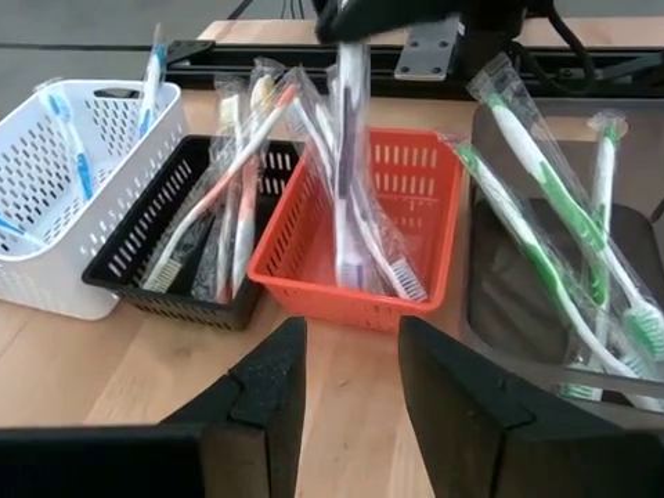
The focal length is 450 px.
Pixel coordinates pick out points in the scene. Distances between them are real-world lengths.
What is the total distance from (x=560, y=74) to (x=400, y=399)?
336 mm

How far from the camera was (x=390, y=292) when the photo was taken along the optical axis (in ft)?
0.894

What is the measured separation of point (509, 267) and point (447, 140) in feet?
0.314

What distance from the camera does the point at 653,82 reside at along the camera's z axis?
0.385 m

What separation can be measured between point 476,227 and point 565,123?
0.088 meters

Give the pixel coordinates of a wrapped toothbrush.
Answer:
(343, 166)

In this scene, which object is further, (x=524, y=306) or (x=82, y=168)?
(x=82, y=168)

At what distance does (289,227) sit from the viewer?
0.301m

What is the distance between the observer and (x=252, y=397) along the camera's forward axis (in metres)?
0.066

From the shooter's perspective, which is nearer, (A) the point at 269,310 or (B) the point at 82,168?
(A) the point at 269,310

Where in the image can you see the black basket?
[173,228]

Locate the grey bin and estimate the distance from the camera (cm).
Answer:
(581, 263), 26.2 cm

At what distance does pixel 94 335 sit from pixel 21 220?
14.6 cm

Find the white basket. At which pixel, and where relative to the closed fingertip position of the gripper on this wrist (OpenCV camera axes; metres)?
[14,194], offset (-0.274, -0.067, 0.255)

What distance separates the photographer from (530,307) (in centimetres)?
28.7

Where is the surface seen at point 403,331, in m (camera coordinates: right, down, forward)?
(0.016, 0.018, 0.100)

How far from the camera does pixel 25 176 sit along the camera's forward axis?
1.215 ft

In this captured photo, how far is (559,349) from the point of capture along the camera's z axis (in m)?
0.267

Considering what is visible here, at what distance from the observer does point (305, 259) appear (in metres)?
0.325

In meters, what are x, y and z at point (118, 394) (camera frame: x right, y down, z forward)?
(-0.138, 0.094, 0.279)

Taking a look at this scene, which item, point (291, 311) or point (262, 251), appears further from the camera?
point (291, 311)
